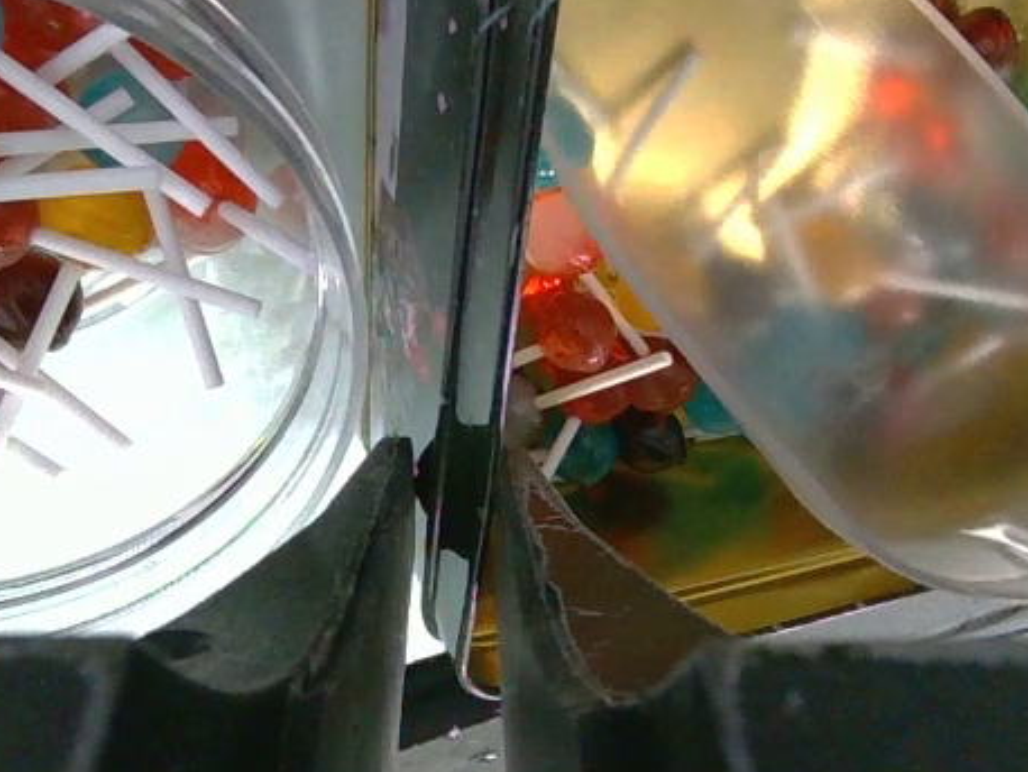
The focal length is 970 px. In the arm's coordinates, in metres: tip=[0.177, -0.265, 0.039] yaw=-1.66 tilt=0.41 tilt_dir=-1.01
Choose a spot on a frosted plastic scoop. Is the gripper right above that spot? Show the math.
Frosted plastic scoop: at (898, 286)
Spot straight below the gripper: (444, 464)
Gap right in the image: about 0.083 m
Gap up in the image: about 0.014 m
Image right, in the arm's axes = (cos(yaw), sin(yaw)) = (cos(-1.66), sin(-1.66)) = (-0.089, -0.996)
Image up, in the arm's axes = (-sin(yaw), cos(yaw)) = (0.996, -0.089)
Move = gap right * image right + gap up * image up = 0.083 * (-0.089, -0.996) + 0.014 * (0.996, -0.089) = (0.007, -0.084) m
New position = tip + move = (0.177, -0.265) + (0.007, -0.084) = (0.184, -0.349) m
Distance to move = sqrt(0.007^2 + (-0.084)^2) = 0.084 m
Lined up (within 0.02 m)? 0.084 >= 0.02, so no
